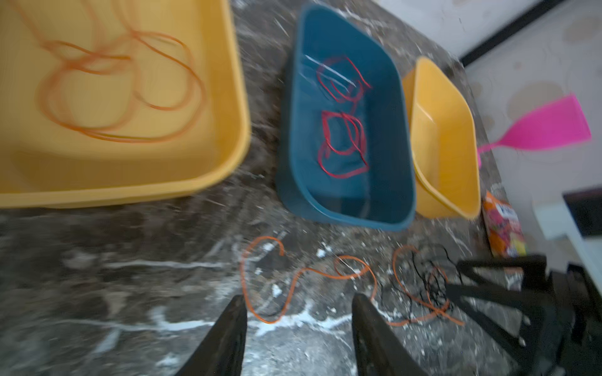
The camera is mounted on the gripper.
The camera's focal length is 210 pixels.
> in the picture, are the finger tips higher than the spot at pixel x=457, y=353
Yes.
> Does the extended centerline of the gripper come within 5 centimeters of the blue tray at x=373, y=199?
No.
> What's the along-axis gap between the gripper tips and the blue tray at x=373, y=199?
About 18.3 centimeters along the axis.
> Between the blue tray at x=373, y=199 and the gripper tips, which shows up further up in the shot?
In the shot, the blue tray at x=373, y=199 appears further up.
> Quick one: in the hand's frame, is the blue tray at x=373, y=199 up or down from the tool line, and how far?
You'd move 5.1 centimeters down.
